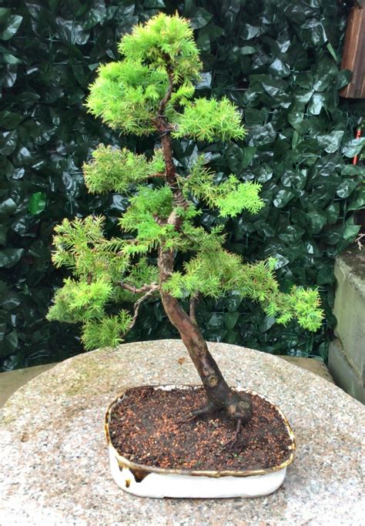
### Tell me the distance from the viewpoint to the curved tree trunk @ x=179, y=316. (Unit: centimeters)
Looks like 109.6 cm.

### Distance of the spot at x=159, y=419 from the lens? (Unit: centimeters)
Approximately 112.1 cm.

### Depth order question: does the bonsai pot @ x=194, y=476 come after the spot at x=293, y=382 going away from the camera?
No.

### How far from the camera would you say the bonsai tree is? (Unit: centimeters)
The bonsai tree sits about 104.8 cm away.

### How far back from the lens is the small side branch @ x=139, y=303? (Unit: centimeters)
It's roughly 111.3 cm from the lens.

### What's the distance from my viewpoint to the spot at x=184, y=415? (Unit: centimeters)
About 112.8 cm from the camera.

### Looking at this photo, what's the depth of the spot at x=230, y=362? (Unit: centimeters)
143.0 cm or so.

